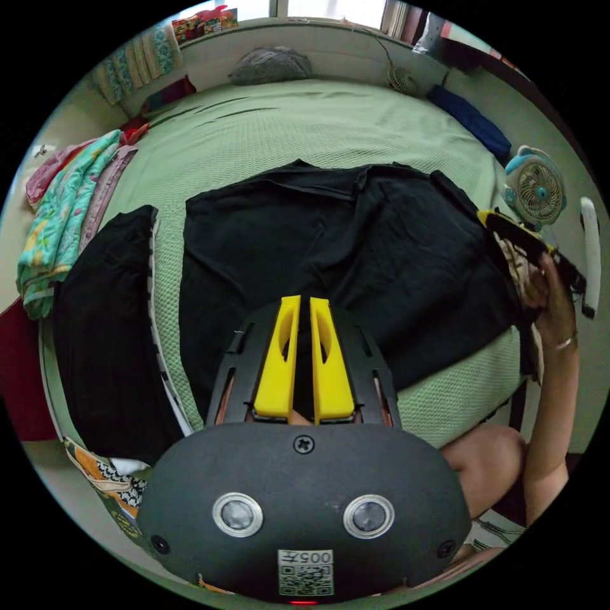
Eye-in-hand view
Of the surface at x=399, y=176 and the surface at x=189, y=312, which sits deeper in the scene?

surface at x=399, y=176

dist the surface at x=355, y=252 to the surface at x=189, y=312, in cm? Digits only.

25.9

Under 13 centimetres from the camera, the surface at x=355, y=252? Answer yes or no.

no

what is distance between the surface at x=435, y=382 and the surface at x=399, y=176
Give it in cm. Digits only.

39.2

Where along the depth axis is the surface at x=465, y=325, counting from the camera, in cm? Digits only.

22.6

Estimate the true distance between the surface at x=465, y=325 and the surface at x=349, y=265. Give it in cm. Digits only.

22.0

